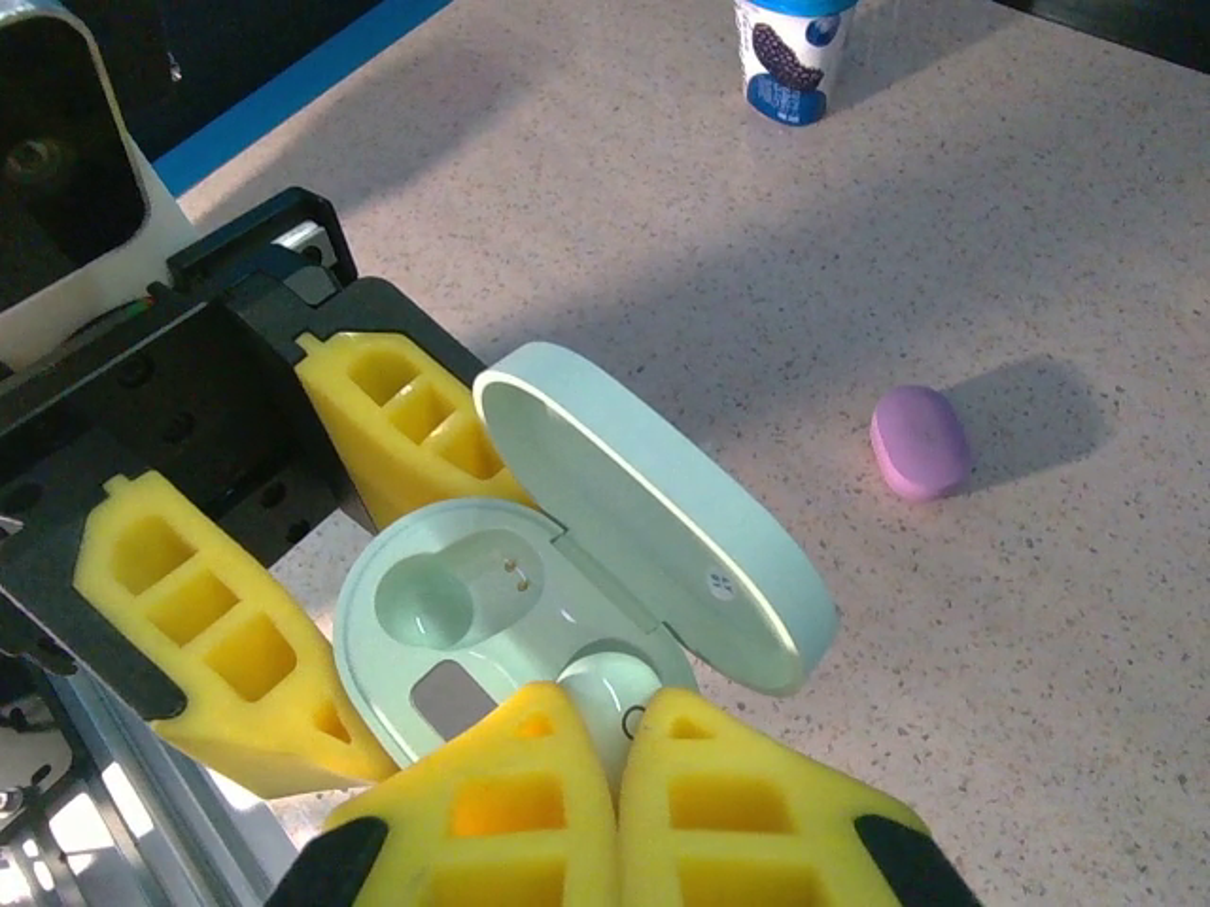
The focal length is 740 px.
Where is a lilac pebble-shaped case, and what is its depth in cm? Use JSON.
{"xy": [921, 441], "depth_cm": 36.2}
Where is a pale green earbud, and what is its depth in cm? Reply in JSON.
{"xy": [607, 690], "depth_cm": 8.8}
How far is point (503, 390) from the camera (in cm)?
10.0
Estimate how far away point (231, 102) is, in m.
0.631
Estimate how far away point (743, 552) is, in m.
0.081
